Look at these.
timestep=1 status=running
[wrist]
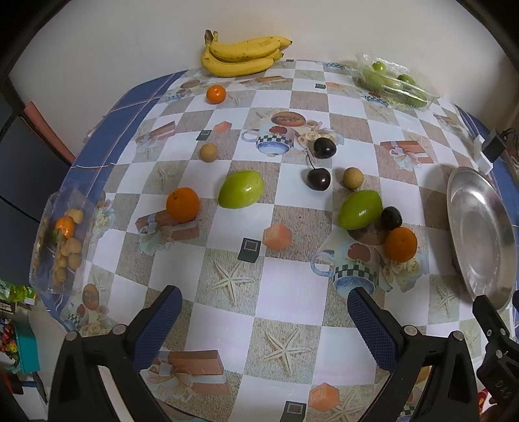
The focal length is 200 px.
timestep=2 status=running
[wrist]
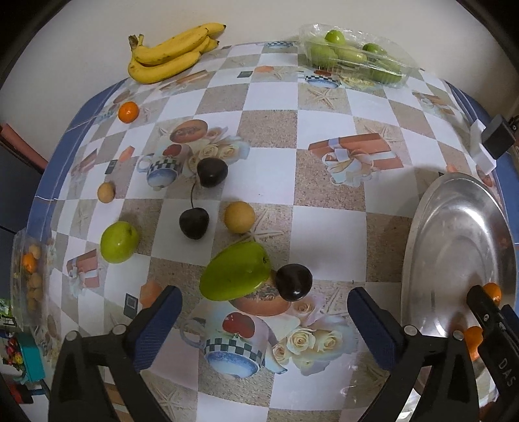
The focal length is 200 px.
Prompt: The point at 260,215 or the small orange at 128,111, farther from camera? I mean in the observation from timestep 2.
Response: It would be the small orange at 128,111.

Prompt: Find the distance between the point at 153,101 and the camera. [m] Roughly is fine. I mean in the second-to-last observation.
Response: Roughly 0.37 m.

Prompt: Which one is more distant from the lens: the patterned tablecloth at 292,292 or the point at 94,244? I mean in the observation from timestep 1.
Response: The more distant is the point at 94,244.

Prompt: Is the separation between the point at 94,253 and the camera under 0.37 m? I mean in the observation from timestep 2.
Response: yes

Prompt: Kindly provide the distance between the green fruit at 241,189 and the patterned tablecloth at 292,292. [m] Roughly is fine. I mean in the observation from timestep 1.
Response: Looks like 0.11 m.

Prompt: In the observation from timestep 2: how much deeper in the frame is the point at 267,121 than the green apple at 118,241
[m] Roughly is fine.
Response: Something like 0.05 m.

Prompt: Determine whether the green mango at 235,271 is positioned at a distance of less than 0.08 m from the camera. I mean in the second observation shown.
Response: no

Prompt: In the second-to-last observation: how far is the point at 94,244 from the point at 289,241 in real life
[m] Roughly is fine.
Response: 0.30 m

